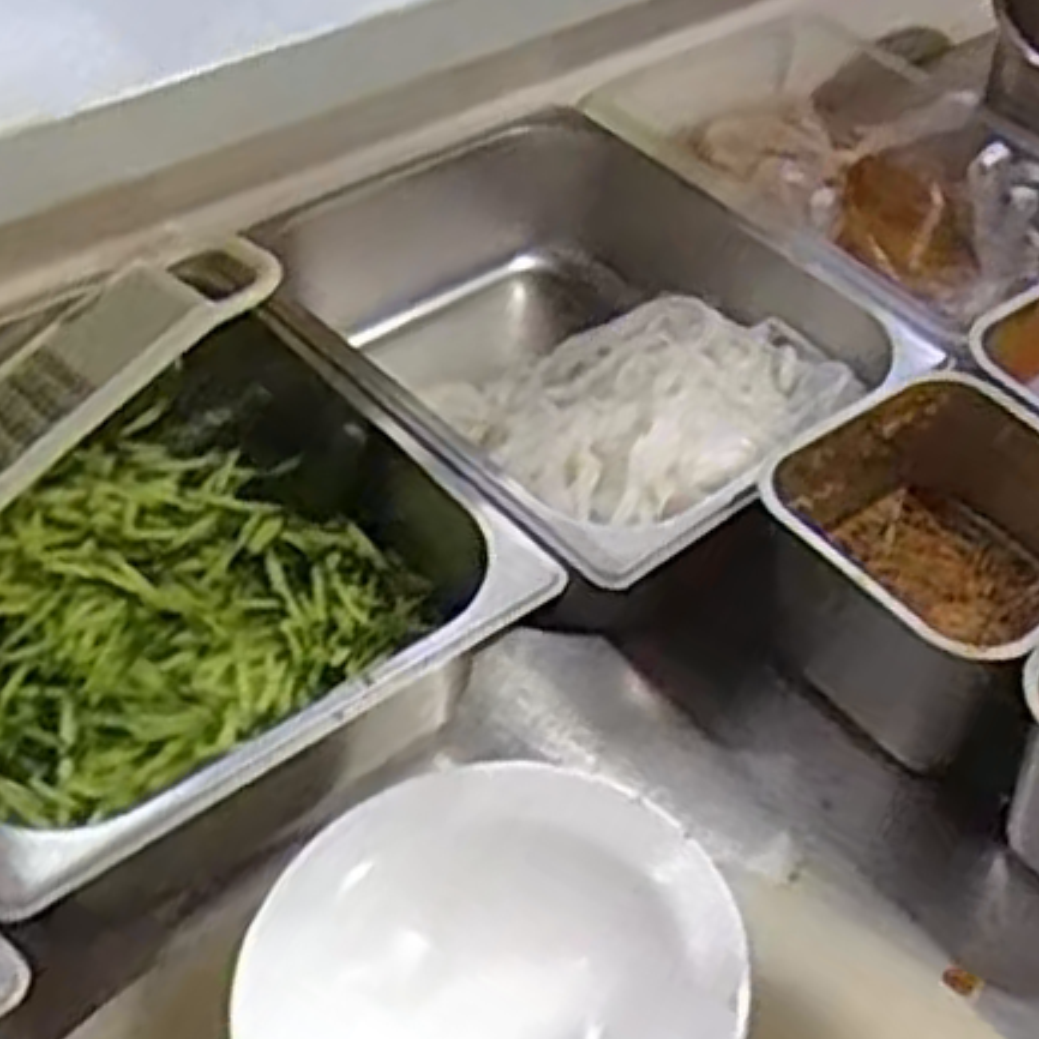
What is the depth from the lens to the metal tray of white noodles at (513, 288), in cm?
87.3
